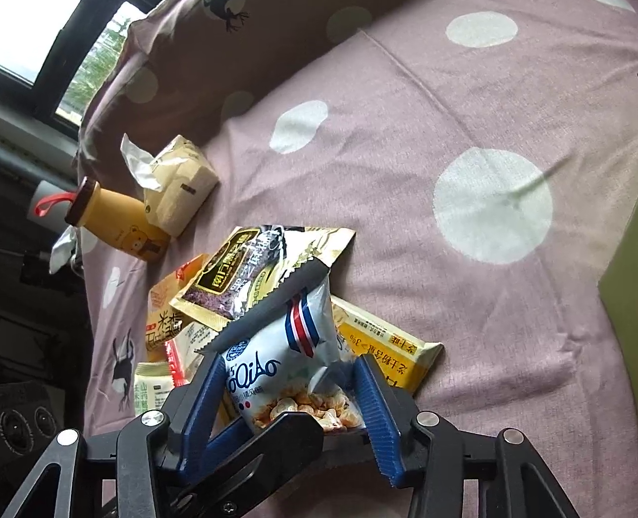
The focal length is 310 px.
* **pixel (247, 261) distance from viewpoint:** 20.6 cm.
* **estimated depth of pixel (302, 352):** 10.4 cm.
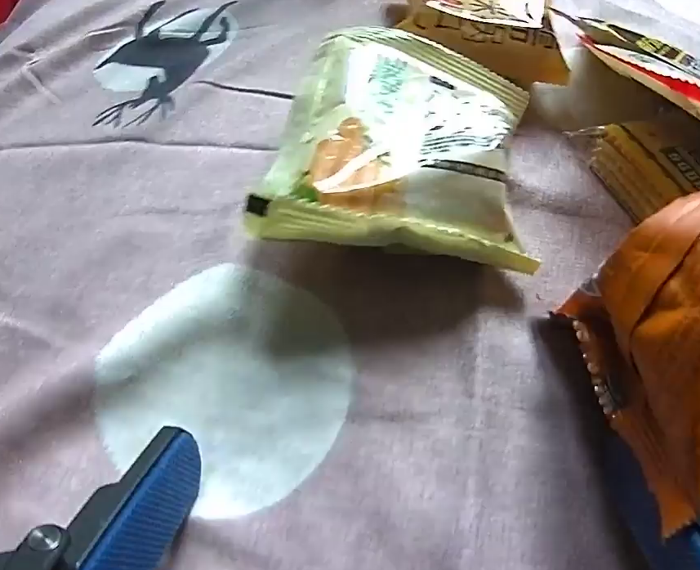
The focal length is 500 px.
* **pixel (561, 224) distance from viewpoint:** 15.1 cm.
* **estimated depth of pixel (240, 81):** 20.0 cm.
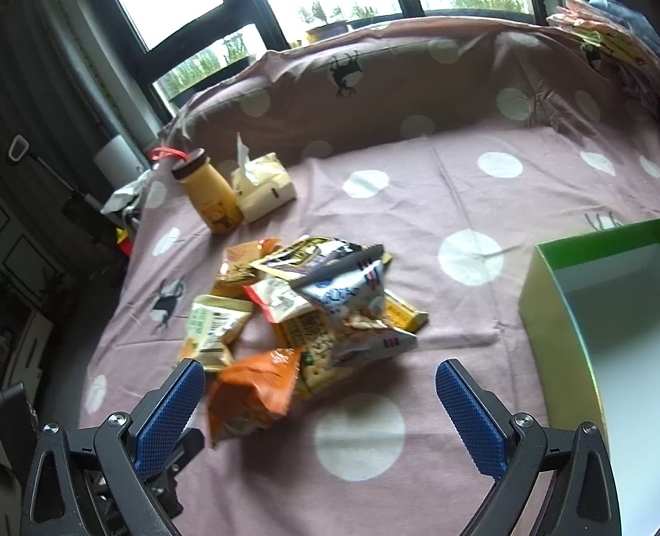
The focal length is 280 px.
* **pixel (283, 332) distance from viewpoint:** 24.5 cm.
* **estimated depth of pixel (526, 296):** 17.8 cm.
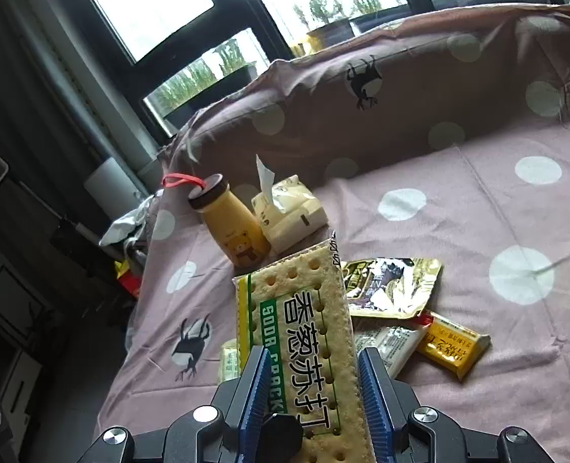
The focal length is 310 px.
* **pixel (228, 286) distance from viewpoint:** 45.5 cm.
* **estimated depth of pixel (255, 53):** 114.0 cm.
